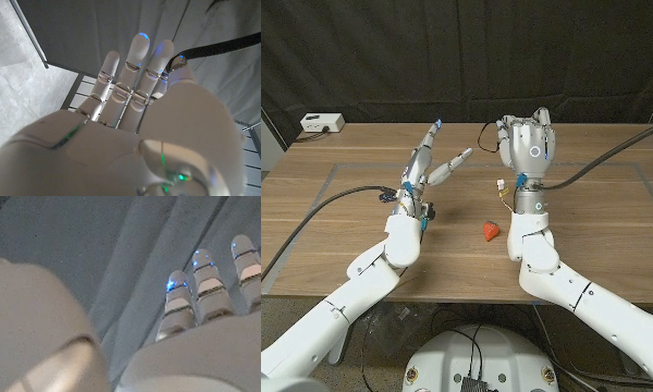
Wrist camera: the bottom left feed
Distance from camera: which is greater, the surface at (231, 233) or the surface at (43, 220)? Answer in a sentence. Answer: Between the surface at (231, 233) and the surface at (43, 220), the one lying at greater depth is the surface at (43, 220).
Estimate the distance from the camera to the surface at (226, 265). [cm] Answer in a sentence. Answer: Seen from the camera, the surface at (226, 265) lies at a depth of 58.9 cm.
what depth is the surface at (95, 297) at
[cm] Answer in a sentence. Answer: From where the picture was taken, the surface at (95, 297) is about 78.6 cm away.
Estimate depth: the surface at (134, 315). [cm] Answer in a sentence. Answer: As far as I can tell, the surface at (134, 315) is 74.2 cm from the camera.
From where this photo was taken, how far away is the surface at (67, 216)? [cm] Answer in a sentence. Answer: Along the camera's viewing axis, the surface at (67, 216) is 75.0 cm out.
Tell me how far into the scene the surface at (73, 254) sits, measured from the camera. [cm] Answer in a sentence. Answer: Looking through the camera, the surface at (73, 254) is about 77.6 cm away.
